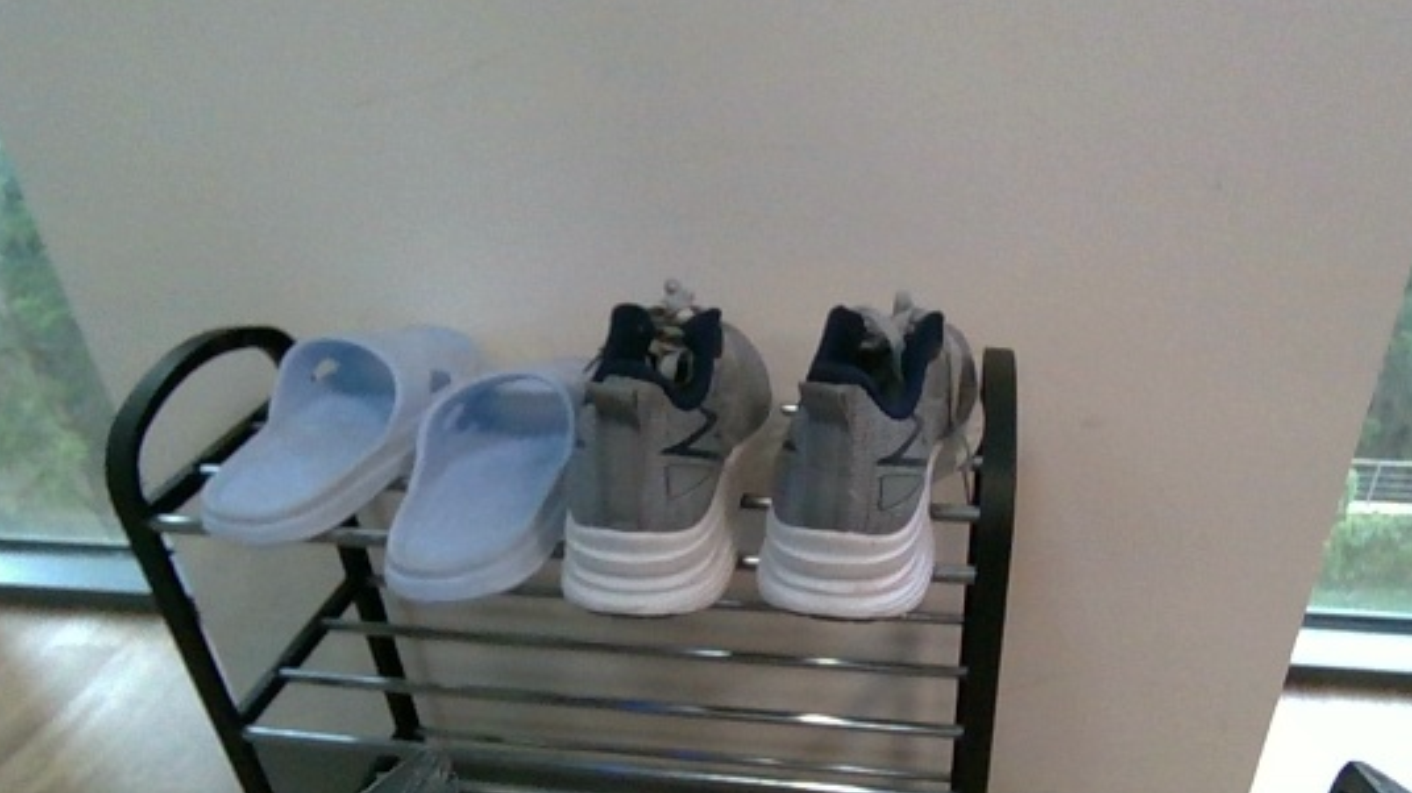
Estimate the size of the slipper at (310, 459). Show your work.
Real span ≈ 14.2 cm
Edge pixels: (248, 544), (406, 329)
Span in the image = sqrt((406 - 248)^2 + (544 - 329)^2) = 267 px
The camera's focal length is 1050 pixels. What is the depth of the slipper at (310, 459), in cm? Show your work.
Depth = focal length * real span / span in the image = 1050 * 14.2 / 267 = 55.8 cm
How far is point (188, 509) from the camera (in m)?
0.61
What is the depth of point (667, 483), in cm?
50.9
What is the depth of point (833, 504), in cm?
49.1
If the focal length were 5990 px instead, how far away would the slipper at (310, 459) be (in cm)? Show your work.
Depth = focal length * real span / span in the image = 5990 * 14.2 / 267 = 318.6 cm
